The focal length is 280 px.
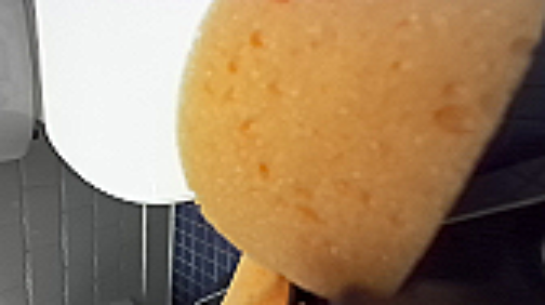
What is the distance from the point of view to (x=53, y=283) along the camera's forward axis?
2.461 ft

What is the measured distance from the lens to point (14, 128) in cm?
49.4

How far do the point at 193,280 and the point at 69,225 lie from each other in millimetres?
424

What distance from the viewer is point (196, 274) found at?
0.956 meters

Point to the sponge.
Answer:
(342, 147)

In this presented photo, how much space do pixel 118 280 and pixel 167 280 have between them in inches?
7.80

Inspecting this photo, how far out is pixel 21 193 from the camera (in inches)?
26.22

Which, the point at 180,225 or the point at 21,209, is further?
the point at 180,225

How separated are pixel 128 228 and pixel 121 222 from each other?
0.035 m

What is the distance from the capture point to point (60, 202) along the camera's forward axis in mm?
733

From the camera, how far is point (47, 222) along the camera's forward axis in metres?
0.717

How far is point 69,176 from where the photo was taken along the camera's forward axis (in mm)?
744

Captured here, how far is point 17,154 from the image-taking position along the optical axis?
1.772ft

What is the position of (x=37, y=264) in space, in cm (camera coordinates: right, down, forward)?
(-57.9, 27.8, 71.4)

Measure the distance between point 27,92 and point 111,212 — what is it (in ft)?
1.518

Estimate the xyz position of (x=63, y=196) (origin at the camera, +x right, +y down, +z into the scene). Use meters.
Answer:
(-0.527, 0.108, 0.736)

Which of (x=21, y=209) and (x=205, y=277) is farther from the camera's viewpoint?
(x=205, y=277)
